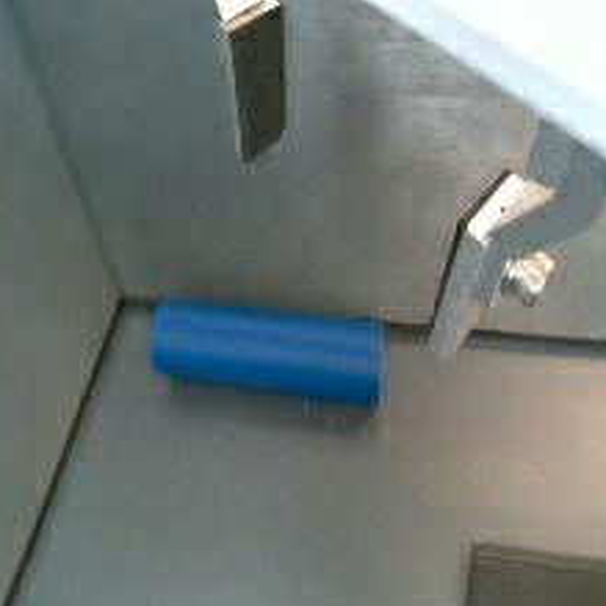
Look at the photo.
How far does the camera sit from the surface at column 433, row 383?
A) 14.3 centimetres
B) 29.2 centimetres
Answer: B) 29.2 centimetres
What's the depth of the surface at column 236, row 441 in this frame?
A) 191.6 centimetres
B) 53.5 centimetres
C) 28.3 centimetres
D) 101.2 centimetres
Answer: C) 28.3 centimetres
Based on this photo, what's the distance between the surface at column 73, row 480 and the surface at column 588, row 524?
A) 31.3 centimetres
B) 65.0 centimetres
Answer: A) 31.3 centimetres
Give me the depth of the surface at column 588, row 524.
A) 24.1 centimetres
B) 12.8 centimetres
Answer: A) 24.1 centimetres
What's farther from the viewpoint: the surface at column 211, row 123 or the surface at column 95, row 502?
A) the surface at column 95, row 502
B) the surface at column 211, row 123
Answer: B) the surface at column 211, row 123
